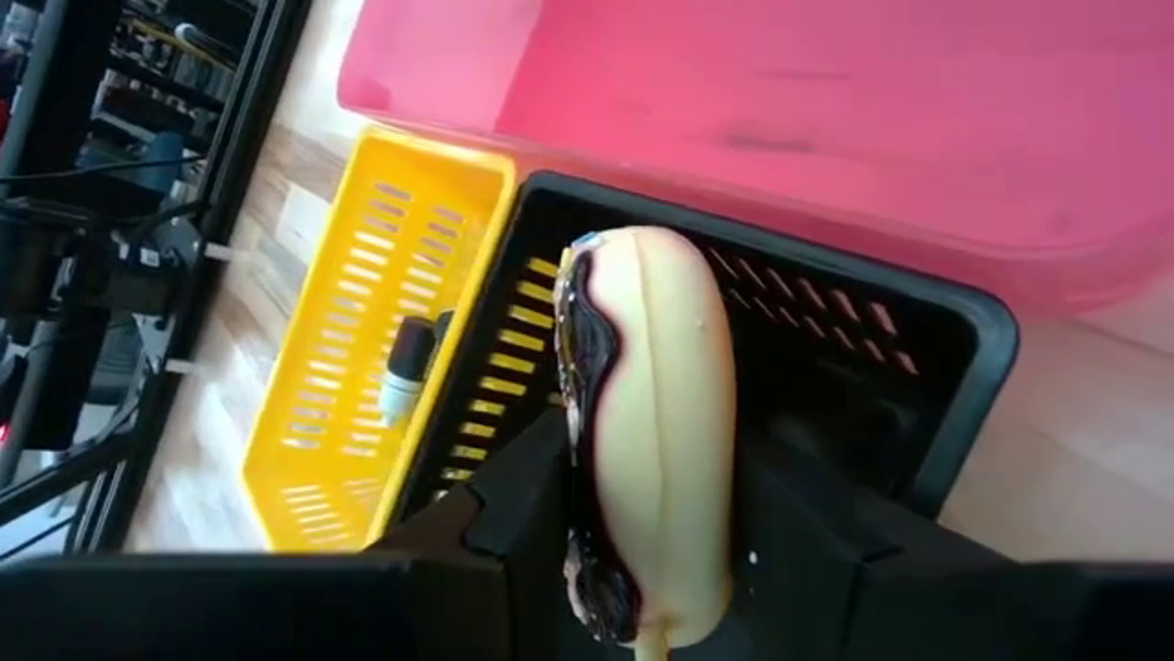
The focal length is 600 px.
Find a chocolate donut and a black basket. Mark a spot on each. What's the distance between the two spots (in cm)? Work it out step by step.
Chocolate donut: at (644, 432), depth ≈ 8.6 cm
Black basket: at (918, 358), depth ≈ 10.9 cm
Gap across the image ≈ 5.3 cm
Depth gap = 10.9 − 8.6 = 2.3 cm
Distance = √(gap across the image² + depth gap²) = √(5.3² + 2.3²) = 5.8 cm
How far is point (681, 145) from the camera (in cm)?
19.7
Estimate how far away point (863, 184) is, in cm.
15.3
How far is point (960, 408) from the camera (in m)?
0.08
